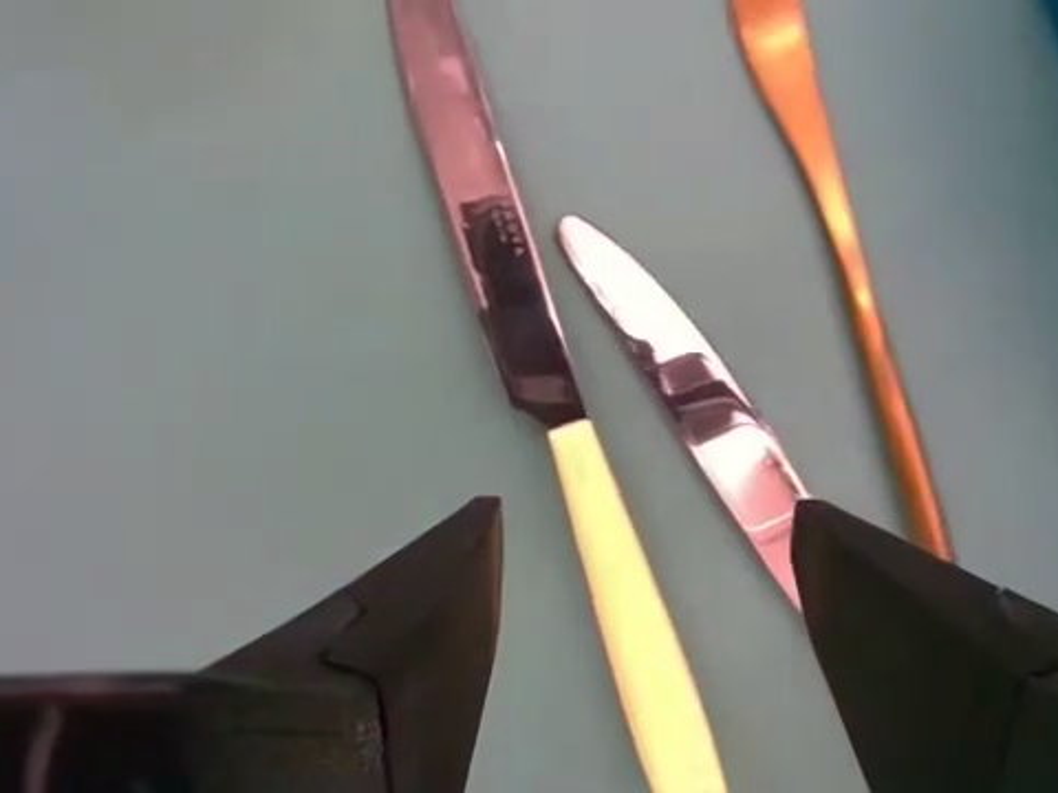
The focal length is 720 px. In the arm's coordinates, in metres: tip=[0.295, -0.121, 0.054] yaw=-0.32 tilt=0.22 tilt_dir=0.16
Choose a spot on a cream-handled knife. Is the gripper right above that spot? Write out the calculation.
Cream-handled knife: pixel (580, 463)
Going straight down, the gripper lands at: (591, 441)
Gap right in the image ≈ -0.003 m
Gap up in the image ≈ -0.005 m
Image right, in the arm's axes = (cos(yaw), sin(yaw)) = (cos(-0.32), sin(-0.32)) = (0.949, -0.315)
Image up, in the arm's axes = (-sin(yaw), cos(yaw)) = (0.315, 0.949)
Move = gap right × image right + gap up × image up = -0.003 × (0.949, -0.315) + (-0.005) × (0.315, 0.949) = (-0.004, -0.004) m
Goal = tip + move = (0.295, -0.121) + (-0.004, -0.004) = (0.291, -0.125) m
Length of the move = √((-0.004)² + (-0.004)²) = 0.006 m
Lined up (within 0.02 m)? 0.006 < 0.02, so yes
